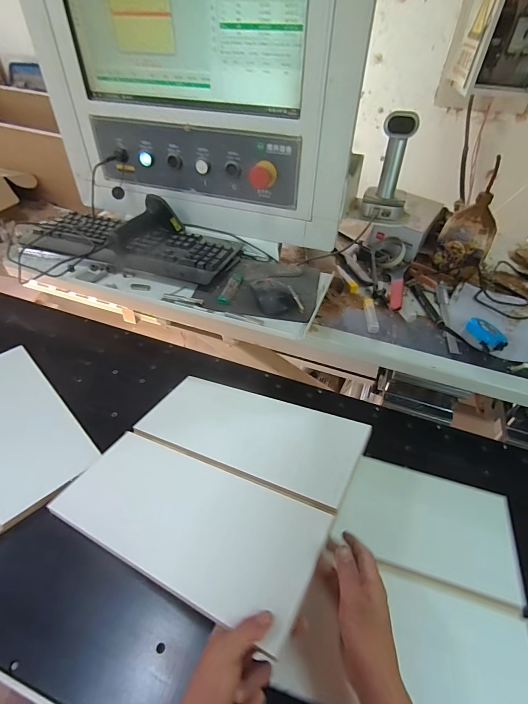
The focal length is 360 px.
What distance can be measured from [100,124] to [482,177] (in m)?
2.302

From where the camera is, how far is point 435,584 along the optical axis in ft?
1.715

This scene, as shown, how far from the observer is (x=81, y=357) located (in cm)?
82.7

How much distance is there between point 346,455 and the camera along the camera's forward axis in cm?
54.0

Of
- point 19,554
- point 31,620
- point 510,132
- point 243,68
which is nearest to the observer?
point 31,620

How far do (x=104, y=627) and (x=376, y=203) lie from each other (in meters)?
0.809

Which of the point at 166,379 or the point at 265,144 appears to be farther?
the point at 166,379

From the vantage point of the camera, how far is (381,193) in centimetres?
69.7

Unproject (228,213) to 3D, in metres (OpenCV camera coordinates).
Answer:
(-0.075, -0.296, 0.762)

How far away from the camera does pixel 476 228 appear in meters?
0.799

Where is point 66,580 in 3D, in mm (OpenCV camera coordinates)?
(-284, 329, 512)

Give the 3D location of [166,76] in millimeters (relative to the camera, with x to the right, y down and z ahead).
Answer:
(-176, -495, 642)

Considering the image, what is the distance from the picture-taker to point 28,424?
0.682 m

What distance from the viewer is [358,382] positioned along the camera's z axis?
1.596 m

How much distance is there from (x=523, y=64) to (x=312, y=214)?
6.571 feet

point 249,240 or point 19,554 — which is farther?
point 249,240

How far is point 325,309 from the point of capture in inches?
31.03

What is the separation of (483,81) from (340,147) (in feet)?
6.589

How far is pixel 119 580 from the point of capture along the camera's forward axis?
0.507 metres

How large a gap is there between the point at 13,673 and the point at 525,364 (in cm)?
91.6

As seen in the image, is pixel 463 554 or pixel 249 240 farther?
pixel 249 240

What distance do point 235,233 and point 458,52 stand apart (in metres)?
1.827

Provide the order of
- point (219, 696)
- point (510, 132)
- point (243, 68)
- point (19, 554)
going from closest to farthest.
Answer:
1. point (219, 696)
2. point (19, 554)
3. point (243, 68)
4. point (510, 132)
